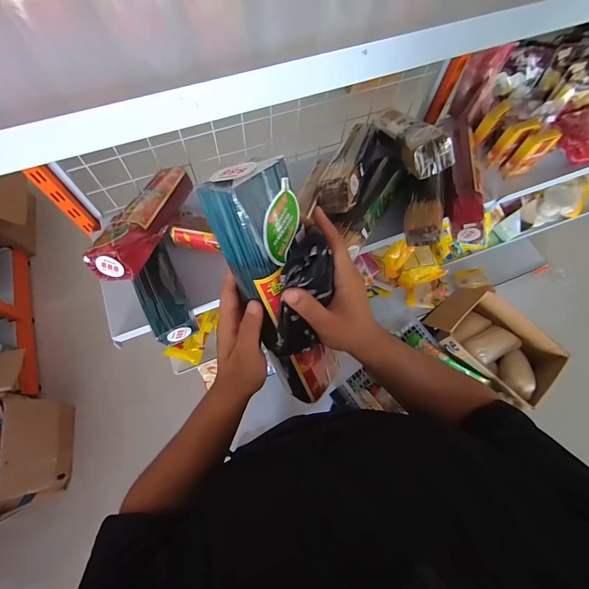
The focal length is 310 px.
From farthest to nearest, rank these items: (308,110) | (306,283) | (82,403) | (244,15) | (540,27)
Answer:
(82,403) → (308,110) → (244,15) → (540,27) → (306,283)

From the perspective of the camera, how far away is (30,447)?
3.361ft

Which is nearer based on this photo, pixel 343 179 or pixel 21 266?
pixel 343 179

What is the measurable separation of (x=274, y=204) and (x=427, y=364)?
0.260 metres

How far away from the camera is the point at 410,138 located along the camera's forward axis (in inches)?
21.89

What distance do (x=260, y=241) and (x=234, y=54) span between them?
329 millimetres

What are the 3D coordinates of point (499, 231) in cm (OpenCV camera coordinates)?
(69.9, -21.3, 105.7)

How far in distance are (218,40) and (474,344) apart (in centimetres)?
97.6

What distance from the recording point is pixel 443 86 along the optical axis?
728 millimetres

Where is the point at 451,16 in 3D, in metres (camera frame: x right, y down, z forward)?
(0.227, -0.403, 0.449)

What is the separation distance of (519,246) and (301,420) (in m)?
1.583

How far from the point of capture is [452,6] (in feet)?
1.457

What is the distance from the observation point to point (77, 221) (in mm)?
644

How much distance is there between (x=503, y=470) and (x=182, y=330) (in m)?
0.488

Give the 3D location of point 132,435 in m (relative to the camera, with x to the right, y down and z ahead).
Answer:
(-0.792, 0.686, 1.515)

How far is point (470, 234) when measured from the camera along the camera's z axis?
613 millimetres

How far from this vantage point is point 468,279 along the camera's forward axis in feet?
4.506

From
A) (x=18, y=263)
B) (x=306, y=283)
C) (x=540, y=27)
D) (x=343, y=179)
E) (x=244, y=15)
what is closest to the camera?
(x=306, y=283)

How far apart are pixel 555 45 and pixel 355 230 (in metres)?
0.682

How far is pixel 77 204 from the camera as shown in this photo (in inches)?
24.32

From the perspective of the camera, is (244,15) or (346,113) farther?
(346,113)

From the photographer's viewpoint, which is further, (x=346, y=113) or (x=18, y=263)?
(x=18, y=263)

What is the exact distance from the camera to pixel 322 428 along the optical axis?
1.582 ft
